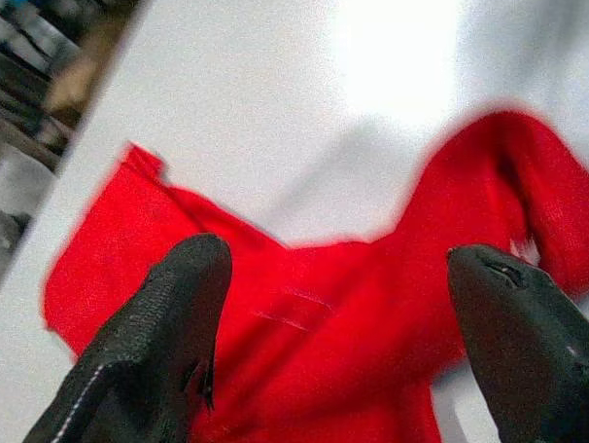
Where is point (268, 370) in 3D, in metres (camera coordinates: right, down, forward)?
(-0.013, 0.078, 0.208)

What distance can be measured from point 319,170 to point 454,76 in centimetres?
10.1

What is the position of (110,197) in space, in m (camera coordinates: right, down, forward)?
(-0.185, -0.024, 0.403)

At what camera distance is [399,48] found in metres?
0.27

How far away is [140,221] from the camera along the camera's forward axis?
0.35m

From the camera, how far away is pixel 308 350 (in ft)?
0.65

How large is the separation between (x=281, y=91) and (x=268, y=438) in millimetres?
255

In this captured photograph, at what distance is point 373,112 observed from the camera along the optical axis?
0.26 meters

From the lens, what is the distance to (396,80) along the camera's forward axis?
0.859 feet

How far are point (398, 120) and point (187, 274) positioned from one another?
20.5 centimetres

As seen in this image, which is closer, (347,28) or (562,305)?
(562,305)

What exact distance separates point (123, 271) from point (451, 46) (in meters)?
0.30

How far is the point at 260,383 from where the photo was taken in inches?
8.16

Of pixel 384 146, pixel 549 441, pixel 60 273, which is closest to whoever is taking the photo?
pixel 549 441

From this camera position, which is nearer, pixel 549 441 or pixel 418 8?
pixel 549 441

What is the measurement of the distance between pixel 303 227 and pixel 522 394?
0.19m

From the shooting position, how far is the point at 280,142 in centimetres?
30.6

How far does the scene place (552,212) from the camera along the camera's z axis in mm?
135

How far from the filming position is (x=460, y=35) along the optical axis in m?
0.24

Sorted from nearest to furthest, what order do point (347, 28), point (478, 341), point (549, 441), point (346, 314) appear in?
point (549, 441)
point (478, 341)
point (346, 314)
point (347, 28)

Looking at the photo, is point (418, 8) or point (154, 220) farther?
point (154, 220)

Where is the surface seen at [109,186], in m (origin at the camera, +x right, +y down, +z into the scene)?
(-0.191, -0.036, 0.414)

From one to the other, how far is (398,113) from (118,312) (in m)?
0.22
